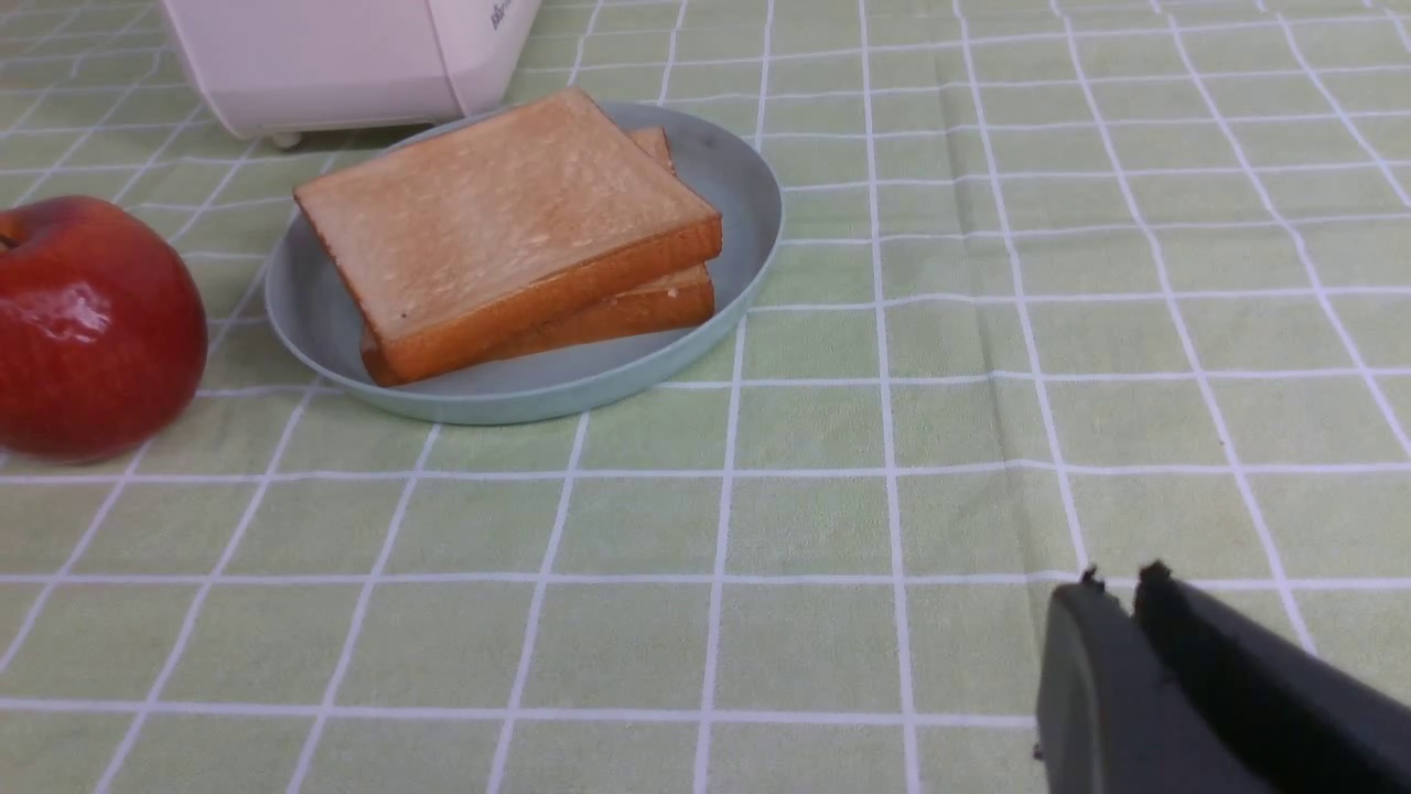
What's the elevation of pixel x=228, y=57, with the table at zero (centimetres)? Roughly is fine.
6 centimetres.
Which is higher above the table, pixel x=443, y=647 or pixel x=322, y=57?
Pixel x=322, y=57.
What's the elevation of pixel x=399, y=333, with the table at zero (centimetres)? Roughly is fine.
4 centimetres.
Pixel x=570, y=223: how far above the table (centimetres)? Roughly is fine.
4 centimetres.
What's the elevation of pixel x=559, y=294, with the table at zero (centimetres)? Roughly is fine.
3 centimetres.
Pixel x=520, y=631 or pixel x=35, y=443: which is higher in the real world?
Pixel x=35, y=443.
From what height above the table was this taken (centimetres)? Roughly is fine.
22 centimetres.
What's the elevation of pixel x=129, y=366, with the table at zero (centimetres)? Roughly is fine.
4 centimetres.
